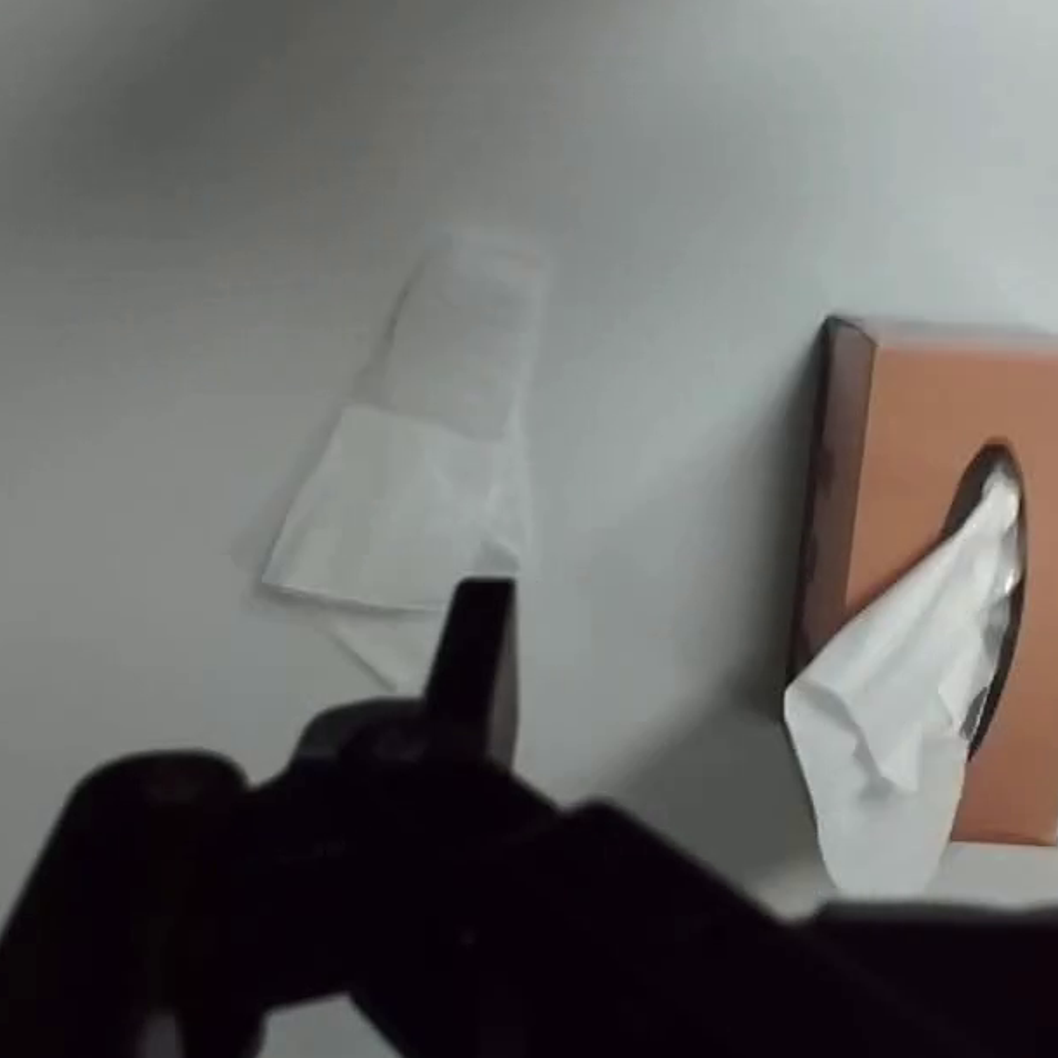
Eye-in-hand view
| width across the white tissue at column 406, row 522 | 4.3 in |
| length (the white tissue at column 406, row 522) | 9.0 in |
| shallower of the box at column 939, row 392 and the white tissue at column 406, row 522 | The box |
